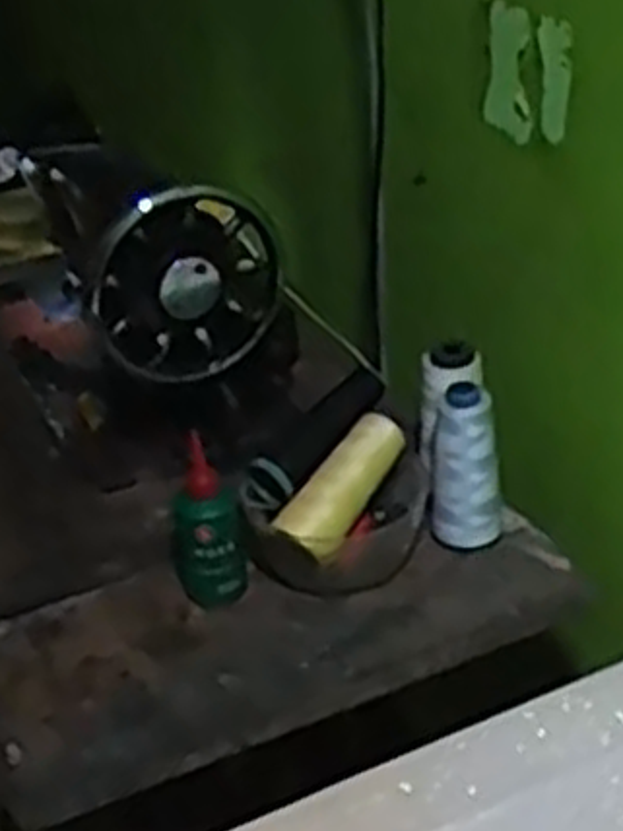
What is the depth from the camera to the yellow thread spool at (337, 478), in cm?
89.8
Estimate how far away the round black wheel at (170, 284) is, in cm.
91.9
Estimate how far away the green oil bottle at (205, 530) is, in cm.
87.7
